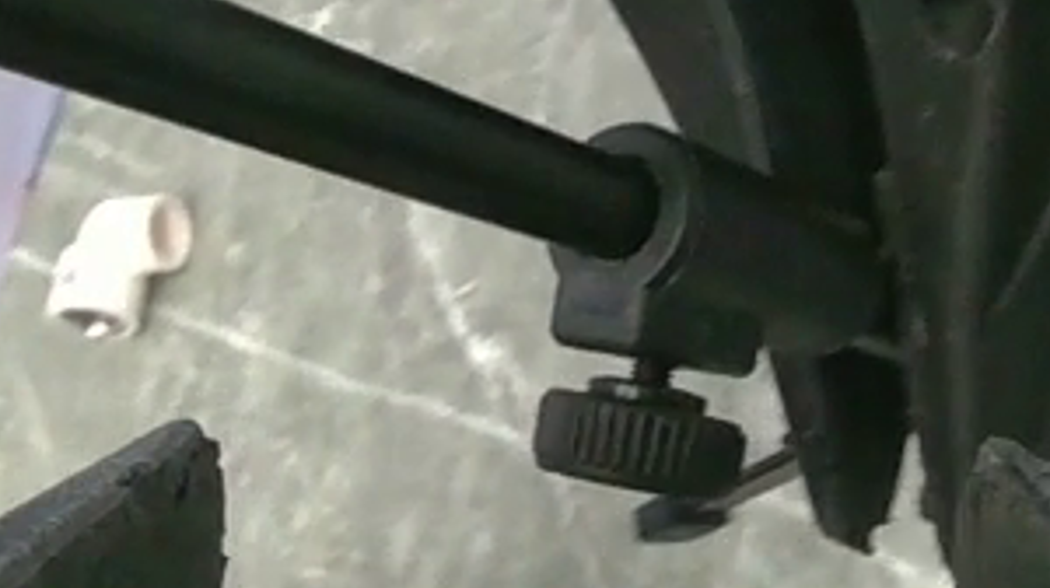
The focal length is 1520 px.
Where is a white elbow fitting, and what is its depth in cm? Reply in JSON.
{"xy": [127, 250], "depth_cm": 64.9}
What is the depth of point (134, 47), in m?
0.105
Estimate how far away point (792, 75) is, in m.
0.184
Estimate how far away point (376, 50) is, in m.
0.682
